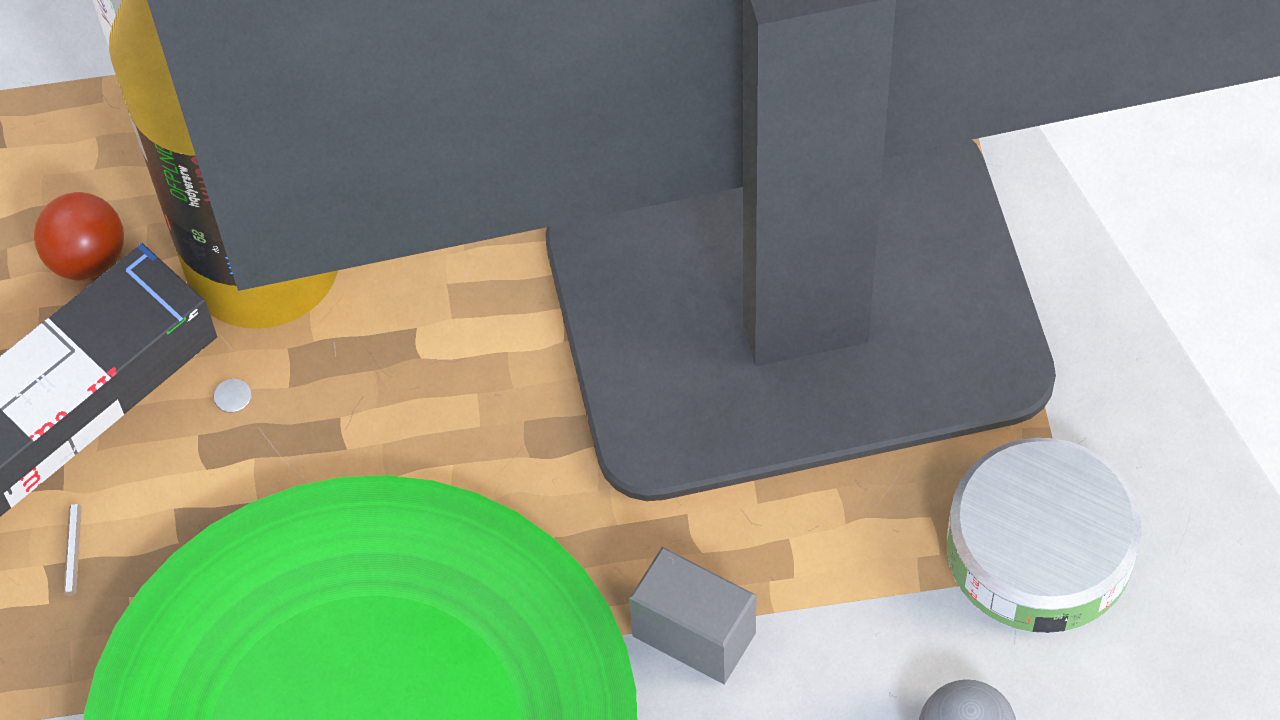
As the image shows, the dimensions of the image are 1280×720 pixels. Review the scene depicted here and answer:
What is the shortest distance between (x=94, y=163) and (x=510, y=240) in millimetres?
216

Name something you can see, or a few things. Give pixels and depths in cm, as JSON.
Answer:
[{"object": "block", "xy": [693, 615], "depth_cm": 119.3}, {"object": "coin", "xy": [232, 395], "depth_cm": 130.3}]

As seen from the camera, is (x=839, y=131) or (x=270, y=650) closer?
(x=839, y=131)

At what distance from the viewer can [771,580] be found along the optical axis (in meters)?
1.249

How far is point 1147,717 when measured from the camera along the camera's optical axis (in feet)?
3.972

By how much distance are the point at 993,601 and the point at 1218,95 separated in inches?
43.97

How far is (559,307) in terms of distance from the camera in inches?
52.10

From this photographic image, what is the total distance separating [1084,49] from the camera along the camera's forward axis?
1.171m

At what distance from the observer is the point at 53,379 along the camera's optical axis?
1.271 metres

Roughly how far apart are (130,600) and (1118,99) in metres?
0.500

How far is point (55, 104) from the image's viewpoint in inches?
54.80

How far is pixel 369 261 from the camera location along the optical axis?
1190mm

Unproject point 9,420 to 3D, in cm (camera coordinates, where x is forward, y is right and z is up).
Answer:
(126.1, -29.0, -2.8)

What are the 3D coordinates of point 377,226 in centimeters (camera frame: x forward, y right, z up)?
(116.8, -11.2, 5.7)

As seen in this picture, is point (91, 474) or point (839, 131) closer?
point (839, 131)

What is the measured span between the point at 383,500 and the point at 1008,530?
0.284 m

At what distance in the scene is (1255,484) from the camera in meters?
1.265
